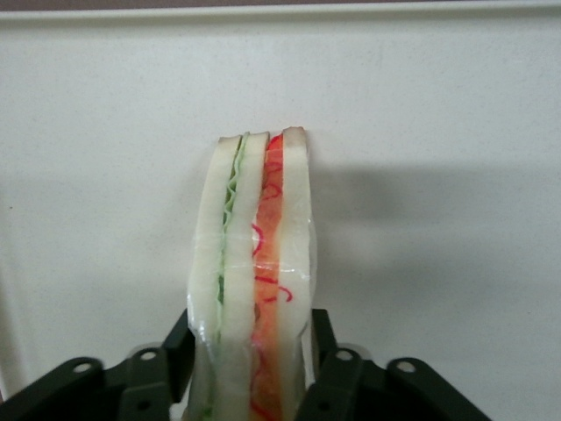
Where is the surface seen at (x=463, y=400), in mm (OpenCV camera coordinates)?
(49, 51, 92)

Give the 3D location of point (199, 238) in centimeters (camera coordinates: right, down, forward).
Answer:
(-3.3, 0.9, 13.3)

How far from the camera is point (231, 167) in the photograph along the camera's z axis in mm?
153

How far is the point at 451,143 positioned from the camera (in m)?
0.176

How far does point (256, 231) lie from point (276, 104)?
76mm

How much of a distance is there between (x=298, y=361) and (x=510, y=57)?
0.565 ft

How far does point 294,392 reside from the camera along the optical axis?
11.9cm

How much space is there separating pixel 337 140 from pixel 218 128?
63mm

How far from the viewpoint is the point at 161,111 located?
0.584 ft

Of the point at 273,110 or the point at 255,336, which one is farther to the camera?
the point at 273,110

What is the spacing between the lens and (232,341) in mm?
120

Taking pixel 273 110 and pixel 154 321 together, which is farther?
pixel 154 321

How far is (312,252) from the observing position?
0.135 meters

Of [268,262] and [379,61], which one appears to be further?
[379,61]

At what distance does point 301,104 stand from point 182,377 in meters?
0.135

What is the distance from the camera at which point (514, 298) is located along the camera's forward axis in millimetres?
197

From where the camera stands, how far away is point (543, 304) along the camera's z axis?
0.647ft
